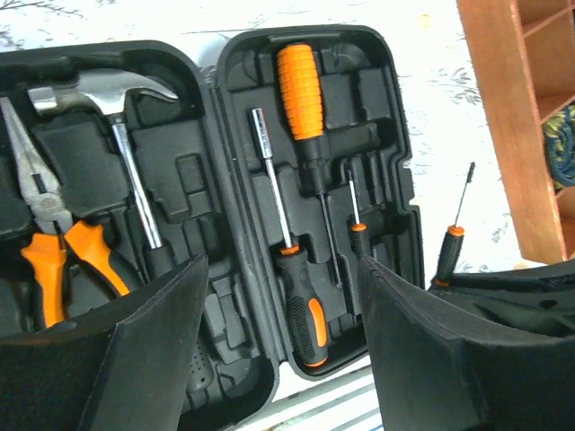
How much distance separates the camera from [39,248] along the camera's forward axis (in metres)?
0.18

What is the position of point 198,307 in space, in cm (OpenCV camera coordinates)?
(-3.6, 3.4, 13.5)

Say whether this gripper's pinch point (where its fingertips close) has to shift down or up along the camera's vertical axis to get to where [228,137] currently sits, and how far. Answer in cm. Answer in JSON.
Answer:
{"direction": "up", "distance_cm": 7.0}

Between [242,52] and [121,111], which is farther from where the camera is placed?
[242,52]

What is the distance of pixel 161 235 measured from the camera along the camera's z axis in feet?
0.71

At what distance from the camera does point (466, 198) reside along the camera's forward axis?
14.43 inches

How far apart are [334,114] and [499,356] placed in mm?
226

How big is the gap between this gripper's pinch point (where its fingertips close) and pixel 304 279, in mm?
107

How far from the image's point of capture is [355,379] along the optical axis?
1.071ft

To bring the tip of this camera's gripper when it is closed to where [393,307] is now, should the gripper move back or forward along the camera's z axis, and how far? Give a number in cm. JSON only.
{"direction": "back", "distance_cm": 4.8}

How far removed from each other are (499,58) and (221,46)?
26.1 centimetres

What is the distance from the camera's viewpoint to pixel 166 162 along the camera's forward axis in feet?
0.68

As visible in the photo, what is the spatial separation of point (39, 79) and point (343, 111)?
188 millimetres

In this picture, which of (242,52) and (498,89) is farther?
(498,89)

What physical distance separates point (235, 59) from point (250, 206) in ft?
0.31

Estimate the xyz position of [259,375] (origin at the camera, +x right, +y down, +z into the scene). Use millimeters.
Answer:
(-23, 116, 260)

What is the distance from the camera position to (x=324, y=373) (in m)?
0.27

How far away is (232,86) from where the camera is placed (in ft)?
0.77

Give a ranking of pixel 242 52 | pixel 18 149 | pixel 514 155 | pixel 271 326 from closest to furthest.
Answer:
pixel 18 149, pixel 242 52, pixel 271 326, pixel 514 155

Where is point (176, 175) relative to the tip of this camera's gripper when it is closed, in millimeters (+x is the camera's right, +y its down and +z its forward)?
(-64, -46, 60)

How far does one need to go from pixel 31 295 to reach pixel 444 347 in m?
0.20

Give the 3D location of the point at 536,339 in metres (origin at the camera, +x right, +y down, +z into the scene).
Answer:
(0.046, 0.022, 0.064)

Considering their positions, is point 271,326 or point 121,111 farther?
point 271,326

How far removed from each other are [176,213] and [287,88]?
11.1 centimetres

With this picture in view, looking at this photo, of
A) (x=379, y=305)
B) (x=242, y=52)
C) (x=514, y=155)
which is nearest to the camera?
(x=379, y=305)

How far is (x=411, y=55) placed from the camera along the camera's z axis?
31.3 centimetres

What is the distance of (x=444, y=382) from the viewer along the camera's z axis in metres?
0.07
